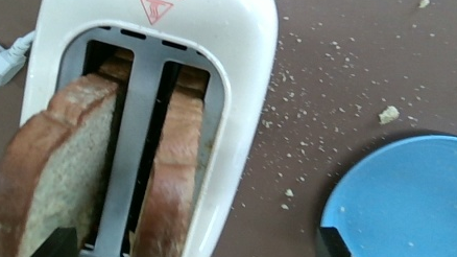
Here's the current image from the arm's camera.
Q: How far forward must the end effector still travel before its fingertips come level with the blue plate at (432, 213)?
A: Around 22.7 cm to go.
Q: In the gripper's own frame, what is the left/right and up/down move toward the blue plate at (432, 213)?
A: Move the gripper 21.7 cm to the right and 8.7 cm down.
